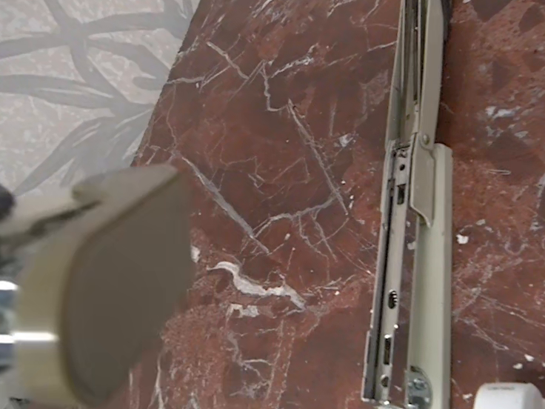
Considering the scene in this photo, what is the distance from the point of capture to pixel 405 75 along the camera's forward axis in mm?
309

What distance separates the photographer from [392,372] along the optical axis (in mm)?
245

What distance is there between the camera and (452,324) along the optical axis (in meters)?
0.262

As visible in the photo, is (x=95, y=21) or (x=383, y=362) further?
(x=95, y=21)

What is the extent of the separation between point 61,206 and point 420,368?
0.683 feet

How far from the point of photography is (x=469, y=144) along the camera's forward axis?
291 millimetres

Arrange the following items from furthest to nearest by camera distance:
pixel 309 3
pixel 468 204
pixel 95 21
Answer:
pixel 95 21 → pixel 309 3 → pixel 468 204

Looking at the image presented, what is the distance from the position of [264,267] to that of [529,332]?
19.5cm

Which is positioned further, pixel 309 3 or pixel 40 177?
pixel 40 177

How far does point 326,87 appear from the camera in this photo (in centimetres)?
40.9

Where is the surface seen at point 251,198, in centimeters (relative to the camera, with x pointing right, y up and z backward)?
(-1.9, 0.5, -43.1)

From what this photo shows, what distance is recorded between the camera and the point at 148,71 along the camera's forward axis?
72.4 centimetres

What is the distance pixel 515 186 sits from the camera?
262 millimetres

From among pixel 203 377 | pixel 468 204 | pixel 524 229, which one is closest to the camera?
pixel 524 229

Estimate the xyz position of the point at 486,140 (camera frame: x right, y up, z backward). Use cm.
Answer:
(12.1, 3.5, -28.4)

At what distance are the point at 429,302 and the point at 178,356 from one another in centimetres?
23.4

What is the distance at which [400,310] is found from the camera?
256mm

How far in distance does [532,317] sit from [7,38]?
0.634 meters

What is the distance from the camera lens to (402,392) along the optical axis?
0.245 meters

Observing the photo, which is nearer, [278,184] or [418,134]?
[418,134]

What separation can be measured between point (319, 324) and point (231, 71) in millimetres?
311

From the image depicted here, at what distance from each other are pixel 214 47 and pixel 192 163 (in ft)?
0.508

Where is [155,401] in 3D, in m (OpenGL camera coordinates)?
(-0.098, -0.152, -0.426)
